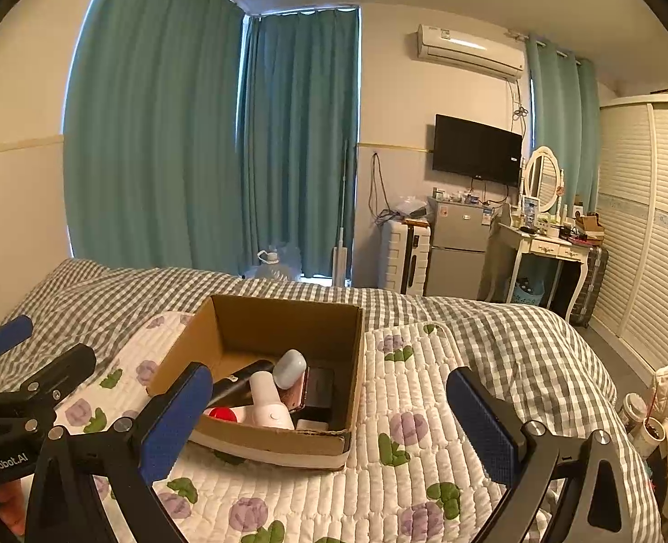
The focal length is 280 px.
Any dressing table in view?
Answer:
yes
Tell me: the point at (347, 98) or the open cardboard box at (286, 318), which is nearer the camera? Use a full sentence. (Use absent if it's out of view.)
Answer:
When the point at (347, 98) and the open cardboard box at (286, 318) are compared by distance to the camera, the closer is the open cardboard box at (286, 318).
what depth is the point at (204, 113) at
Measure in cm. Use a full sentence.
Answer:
The camera is separated from the point at (204, 113) by 145.1 centimetres.
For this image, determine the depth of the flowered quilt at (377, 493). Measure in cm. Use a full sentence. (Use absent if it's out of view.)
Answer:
In this image, the depth of the flowered quilt at (377, 493) is roughly 22.2 centimetres.
